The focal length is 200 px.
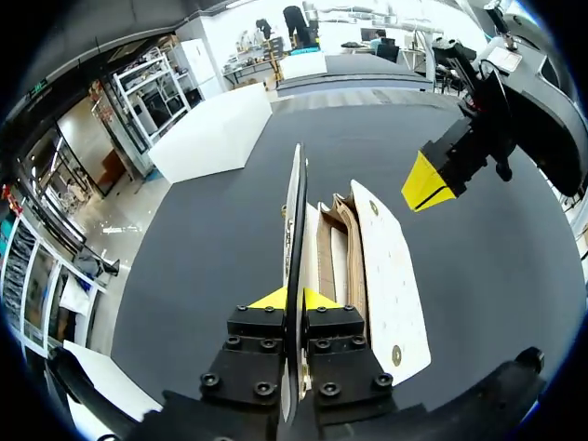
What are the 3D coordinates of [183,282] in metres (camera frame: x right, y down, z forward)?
(-0.216, 0.121, 0.329)

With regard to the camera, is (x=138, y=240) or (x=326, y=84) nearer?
(x=326, y=84)

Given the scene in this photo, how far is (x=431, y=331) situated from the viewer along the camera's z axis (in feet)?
0.61

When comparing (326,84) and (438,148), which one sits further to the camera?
(326,84)

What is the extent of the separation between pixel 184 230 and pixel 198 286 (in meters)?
0.17

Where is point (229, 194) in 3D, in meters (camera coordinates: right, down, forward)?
(-0.155, -0.061, 0.454)

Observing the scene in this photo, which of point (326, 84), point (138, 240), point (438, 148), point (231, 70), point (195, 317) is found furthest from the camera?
point (231, 70)

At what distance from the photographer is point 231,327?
76mm

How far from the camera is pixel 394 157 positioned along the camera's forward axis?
1.330ft

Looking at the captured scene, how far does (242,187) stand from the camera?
457mm

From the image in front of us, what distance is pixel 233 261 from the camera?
0.33 m

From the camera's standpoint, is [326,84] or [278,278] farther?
[326,84]

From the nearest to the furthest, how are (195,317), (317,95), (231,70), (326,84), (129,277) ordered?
(195,317) → (129,277) → (317,95) → (326,84) → (231,70)

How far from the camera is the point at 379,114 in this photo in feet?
1.82

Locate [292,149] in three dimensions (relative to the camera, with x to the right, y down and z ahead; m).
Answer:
(-0.004, -0.193, 0.510)

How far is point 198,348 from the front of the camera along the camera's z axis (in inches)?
9.56

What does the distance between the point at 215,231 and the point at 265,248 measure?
0.13m

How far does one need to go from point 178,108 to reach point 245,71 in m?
2.46

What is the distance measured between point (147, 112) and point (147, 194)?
1304 mm

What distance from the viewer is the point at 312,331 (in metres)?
0.07

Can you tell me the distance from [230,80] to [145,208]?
13.433 ft

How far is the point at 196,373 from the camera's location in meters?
0.21

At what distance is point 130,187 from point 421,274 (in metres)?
4.33
